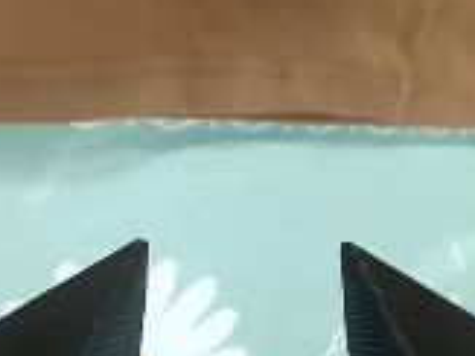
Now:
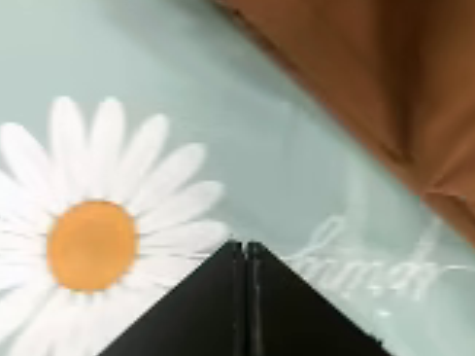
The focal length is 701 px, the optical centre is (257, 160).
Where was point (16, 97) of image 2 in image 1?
[21, 275]
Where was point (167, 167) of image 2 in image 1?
[181, 309]
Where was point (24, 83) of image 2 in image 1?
[28, 259]
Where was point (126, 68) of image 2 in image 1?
[131, 221]
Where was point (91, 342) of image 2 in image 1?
out of view
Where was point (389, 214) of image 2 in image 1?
hidden
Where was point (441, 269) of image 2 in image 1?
hidden
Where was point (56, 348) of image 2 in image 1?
out of view
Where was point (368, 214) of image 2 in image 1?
hidden
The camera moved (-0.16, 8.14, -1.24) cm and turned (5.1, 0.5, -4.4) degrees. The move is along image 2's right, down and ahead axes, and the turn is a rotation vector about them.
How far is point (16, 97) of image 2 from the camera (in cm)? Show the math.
Same point in image 1: (21, 275)
Lens distortion: small
Corrected for the turn = (21, 275) rotated by (-5.1, -0.5, 4.4) degrees = (-1, 321)
Parallax in y = 321 - 97 = 224 px
Pixels from centre = 321 - 160 = 161 px
Depth = (focal length * move down - pixels from centre * move ahead) / parallax = (701 * 8.14 - 161 * (-1.24)) / 224 = (5706.14 - (-199.64)) / 224 = 5905.78 / 224 = 26.4 cm
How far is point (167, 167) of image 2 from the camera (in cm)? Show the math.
Same point in image 1: (181, 309)
Lens distortion: small
Corrected for the turn = (181, 309) rotated by (-5.1, -0.5, 4.4) degrees = (159, 369)
Parallax in y = 369 - 167 = 202 px
Pixels from centre = 369 - 160 = 209 px
Depth = (focal length * move down - pixels from centre * move ahead) / parallax = (701 * 8.14 - 209 * (-1.24)) / 202 = (5706.14 - (-259.16)) / 202 = 5965.3 / 202 = 29.5 cm
